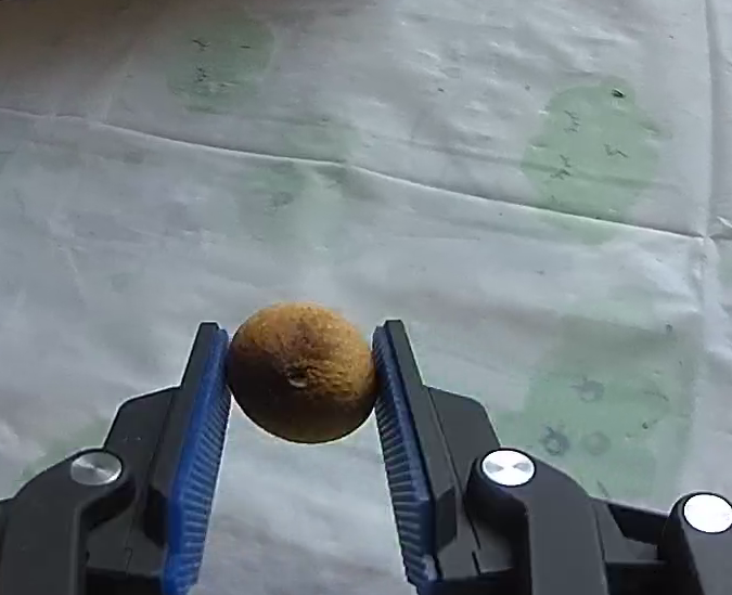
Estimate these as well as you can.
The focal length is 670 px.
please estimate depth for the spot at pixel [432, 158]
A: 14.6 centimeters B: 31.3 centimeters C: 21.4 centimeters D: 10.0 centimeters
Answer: C
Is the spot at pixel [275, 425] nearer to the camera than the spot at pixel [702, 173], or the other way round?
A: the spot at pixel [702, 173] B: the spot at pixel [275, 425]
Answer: B
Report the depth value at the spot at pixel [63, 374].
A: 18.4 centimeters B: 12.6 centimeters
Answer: A
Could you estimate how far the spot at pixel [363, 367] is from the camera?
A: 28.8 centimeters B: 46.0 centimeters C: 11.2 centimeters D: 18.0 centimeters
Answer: C
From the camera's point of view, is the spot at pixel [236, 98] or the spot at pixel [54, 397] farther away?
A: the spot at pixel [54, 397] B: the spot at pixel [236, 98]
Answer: B
